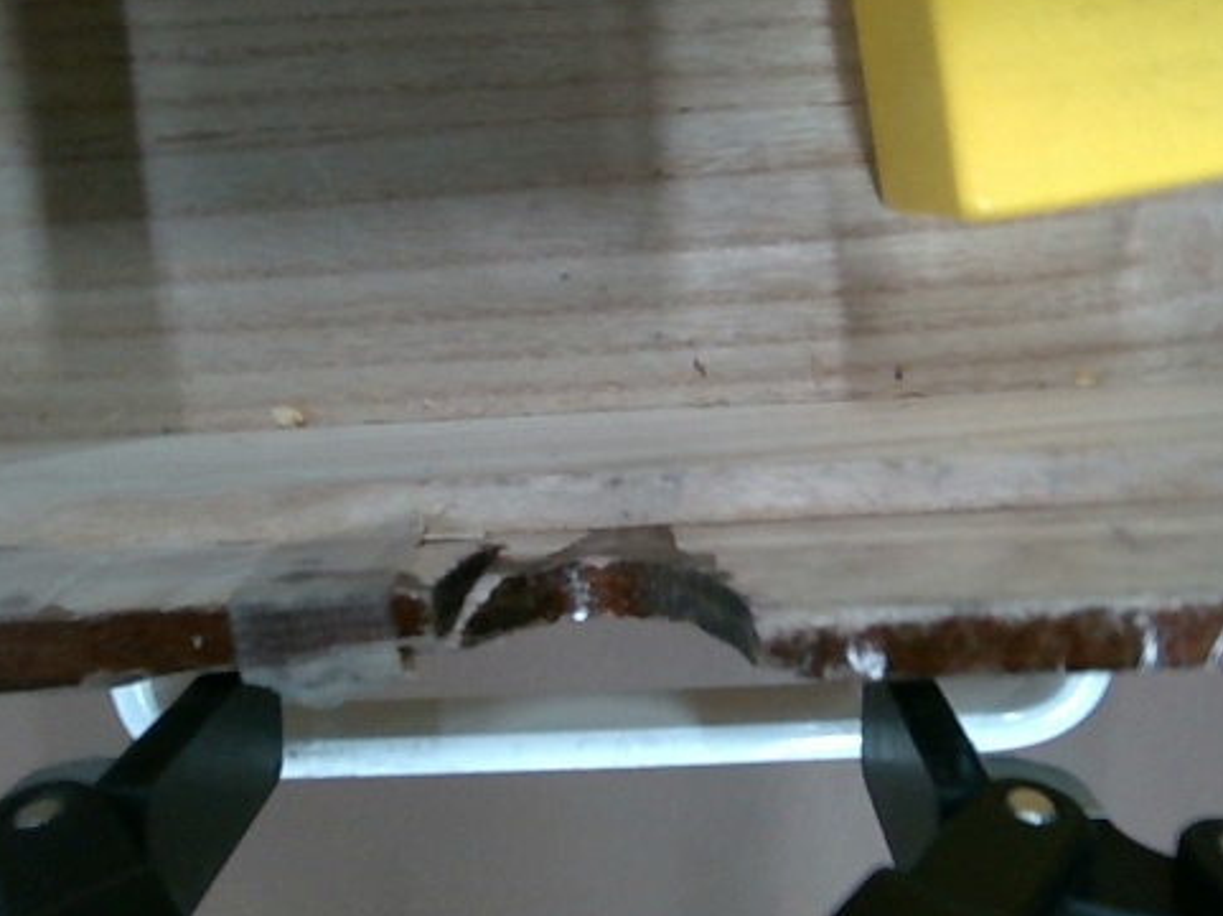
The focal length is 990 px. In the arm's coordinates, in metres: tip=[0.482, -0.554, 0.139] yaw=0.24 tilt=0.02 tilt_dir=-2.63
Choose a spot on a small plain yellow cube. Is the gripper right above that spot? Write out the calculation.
Small plain yellow cube: at (1089, 24)
Spot straight below the gripper: (591, 598)
Offset right in the picture: about 0.082 m
Offset up in the picture: about 0.107 m
Picture right, in the arm's axes = (cos(yaw), sin(yaw)) = (cos(0.24), sin(0.24)) = (0.971, 0.238)
Picture up, in the arm's axes = (-sin(yaw), cos(yaw)) = (-0.238, 0.971)
Move = offset right * picture right + offset up * picture up = 0.082 * (0.971, 0.238) + 0.107 * (-0.238, 0.971) = (0.054, 0.123) m
New position = tip + move = (0.482, -0.554) + (0.054, 0.123) = (0.536, -0.431) m
Length of the move = sqrt(0.054^2 + 0.123^2) = 0.134 m
Lined up (within 0.02 m)? 0.134 >= 0.02, so no
